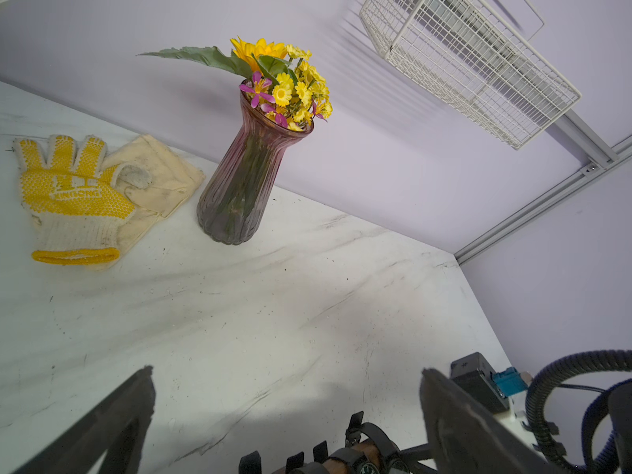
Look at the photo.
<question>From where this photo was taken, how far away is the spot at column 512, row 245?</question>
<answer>The spot at column 512, row 245 sits about 32.1 in away.</answer>
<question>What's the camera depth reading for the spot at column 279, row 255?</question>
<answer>It's about 18.6 in away.</answer>
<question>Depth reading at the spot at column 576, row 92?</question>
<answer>Estimated at 14.2 in.</answer>
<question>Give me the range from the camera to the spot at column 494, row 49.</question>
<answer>That's 17.5 in.</answer>
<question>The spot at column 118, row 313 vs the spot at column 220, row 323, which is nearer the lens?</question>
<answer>It looks like the spot at column 118, row 313 is nearer.</answer>
